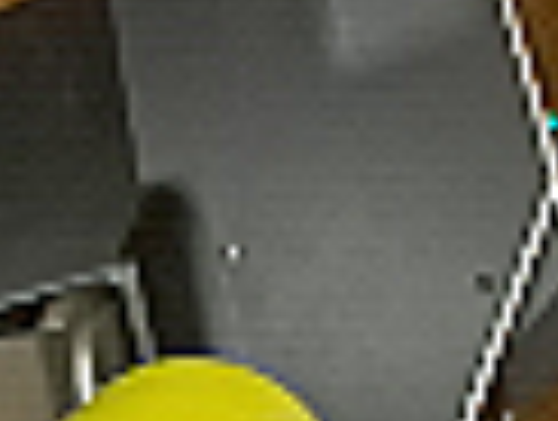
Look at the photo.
Question: From the camera, how far is the spot at (187, 352)? Answer in a sentence.
Answer: The spot at (187, 352) sits 0.466 m from the camera.

Question: The spot at (333, 96) — depth? Answer in a sentence.
Answer: The distance between the lens and the spot at (333, 96) is 0.465 m.

Question: Compute the depth of the spot at (123, 306) in camera coordinates. Answer in a sentence.
Answer: The estimated depth of the spot at (123, 306) from the camera is 0.472 m.

Question: From this vantage point, how far off is the spot at (279, 32)? Answer in a sentence.
Answer: The spot at (279, 32) has a depth from the camera of 0.482 m.

Question: How much distance separates the camera from the spot at (525, 251)? Answer in a sentence.
Answer: Measured from the camera, the spot at (525, 251) is 0.417 m away.

